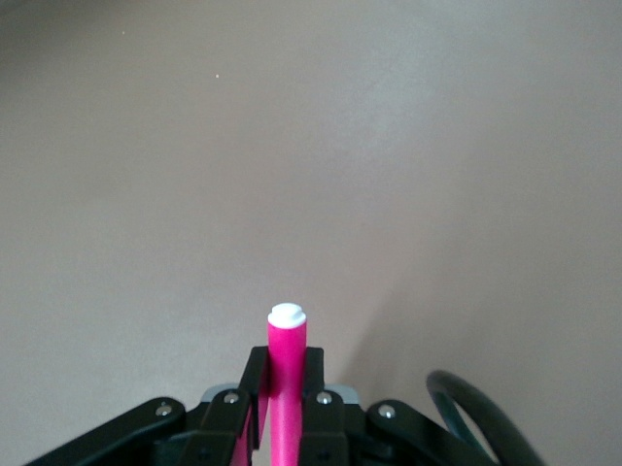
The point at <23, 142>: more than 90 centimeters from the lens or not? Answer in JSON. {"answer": false}
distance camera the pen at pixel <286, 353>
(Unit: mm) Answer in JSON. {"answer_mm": 142}
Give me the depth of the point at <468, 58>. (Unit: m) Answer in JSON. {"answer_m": 0.441}
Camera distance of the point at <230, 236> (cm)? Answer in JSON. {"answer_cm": 35.9}
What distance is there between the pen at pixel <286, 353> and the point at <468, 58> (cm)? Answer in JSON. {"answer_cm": 43.8}
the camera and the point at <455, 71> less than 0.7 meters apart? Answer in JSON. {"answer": true}
